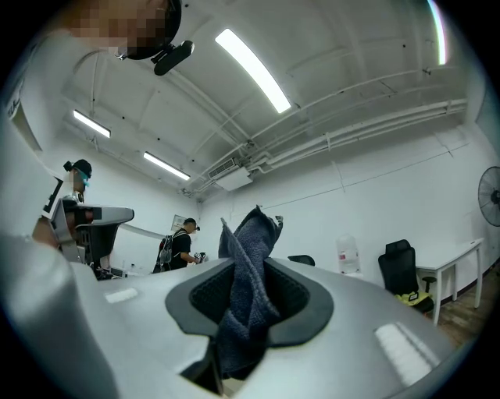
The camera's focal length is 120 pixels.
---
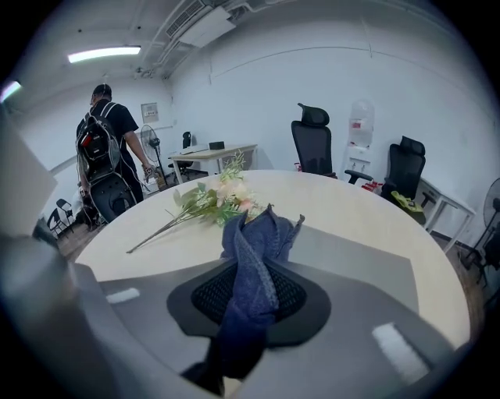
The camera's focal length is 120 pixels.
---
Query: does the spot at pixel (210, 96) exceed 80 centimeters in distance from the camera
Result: Yep
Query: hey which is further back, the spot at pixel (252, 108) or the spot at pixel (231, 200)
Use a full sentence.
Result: Checking the spot at pixel (252, 108) against the spot at pixel (231, 200), the farther from the camera turns out to be the spot at pixel (252, 108).
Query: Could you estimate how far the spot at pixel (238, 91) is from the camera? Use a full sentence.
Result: The picture puts the spot at pixel (238, 91) at a depth of 158 centimeters.
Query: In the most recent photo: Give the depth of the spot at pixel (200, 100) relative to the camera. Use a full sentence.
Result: The spot at pixel (200, 100) has a depth from the camera of 201 centimeters.
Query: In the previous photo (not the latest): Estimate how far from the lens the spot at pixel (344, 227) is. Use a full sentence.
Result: The distance from the camera to the spot at pixel (344, 227) is 146 centimeters.
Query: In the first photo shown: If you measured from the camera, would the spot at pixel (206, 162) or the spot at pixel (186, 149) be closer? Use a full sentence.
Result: Between the spot at pixel (206, 162) and the spot at pixel (186, 149), the one closer to the camera is the spot at pixel (186, 149).
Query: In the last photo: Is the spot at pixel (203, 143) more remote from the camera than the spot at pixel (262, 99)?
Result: Yep
